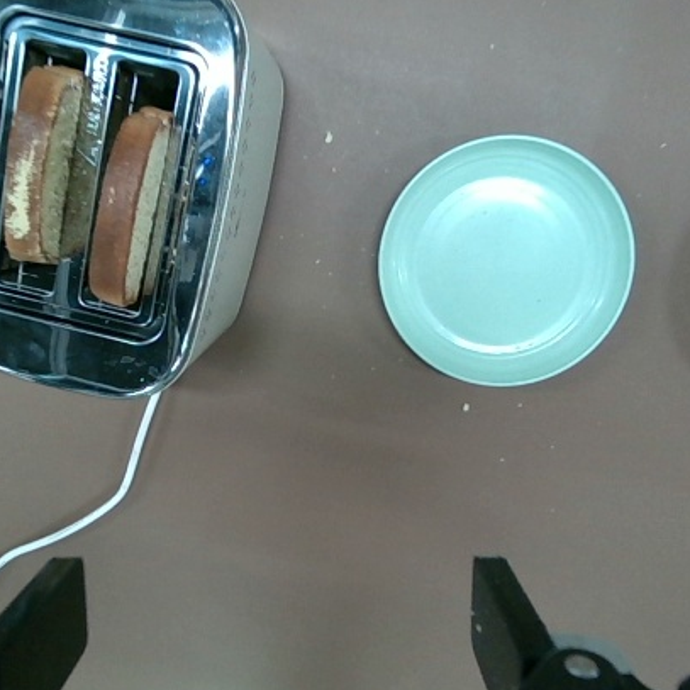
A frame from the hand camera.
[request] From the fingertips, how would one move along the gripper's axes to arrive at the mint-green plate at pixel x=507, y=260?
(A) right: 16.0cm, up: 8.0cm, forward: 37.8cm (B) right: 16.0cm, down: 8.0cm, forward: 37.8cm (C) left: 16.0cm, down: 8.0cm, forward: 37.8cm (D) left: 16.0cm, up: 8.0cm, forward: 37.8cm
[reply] (A)
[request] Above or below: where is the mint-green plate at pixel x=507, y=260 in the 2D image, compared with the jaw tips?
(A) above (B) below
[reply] (A)
